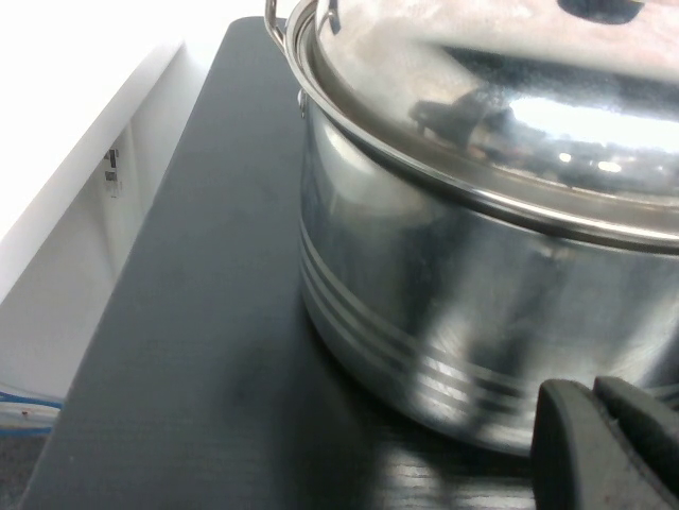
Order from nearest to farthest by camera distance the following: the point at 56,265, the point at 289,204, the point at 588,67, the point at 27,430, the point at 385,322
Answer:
the point at 588,67, the point at 385,322, the point at 289,204, the point at 56,265, the point at 27,430

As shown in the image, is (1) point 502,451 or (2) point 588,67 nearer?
(2) point 588,67

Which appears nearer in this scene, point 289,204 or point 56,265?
point 289,204

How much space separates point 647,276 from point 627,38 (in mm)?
75

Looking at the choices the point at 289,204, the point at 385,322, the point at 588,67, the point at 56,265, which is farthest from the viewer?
the point at 56,265

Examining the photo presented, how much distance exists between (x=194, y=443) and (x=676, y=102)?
0.22 meters

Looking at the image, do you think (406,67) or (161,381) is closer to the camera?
(406,67)

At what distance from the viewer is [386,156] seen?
0.20 m

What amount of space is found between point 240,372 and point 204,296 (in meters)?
0.06

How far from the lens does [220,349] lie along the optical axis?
0.32 meters

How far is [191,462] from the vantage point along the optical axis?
26.8 cm

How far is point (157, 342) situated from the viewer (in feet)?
1.03

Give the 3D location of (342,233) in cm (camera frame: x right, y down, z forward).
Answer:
(0.3, -1.2, 25.2)

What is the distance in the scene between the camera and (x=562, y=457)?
9.5 centimetres

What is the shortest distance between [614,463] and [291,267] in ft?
0.95

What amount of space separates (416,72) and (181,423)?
17.7 cm

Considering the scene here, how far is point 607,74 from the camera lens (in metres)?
0.19

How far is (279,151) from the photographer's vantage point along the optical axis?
458mm

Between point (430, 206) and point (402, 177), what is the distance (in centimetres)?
1.3

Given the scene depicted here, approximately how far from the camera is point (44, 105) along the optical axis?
1.622 ft

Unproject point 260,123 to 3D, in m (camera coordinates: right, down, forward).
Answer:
(-0.057, -0.106, 0.486)

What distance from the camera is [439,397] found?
265 millimetres

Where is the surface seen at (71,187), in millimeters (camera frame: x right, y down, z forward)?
(-189, -54, 462)
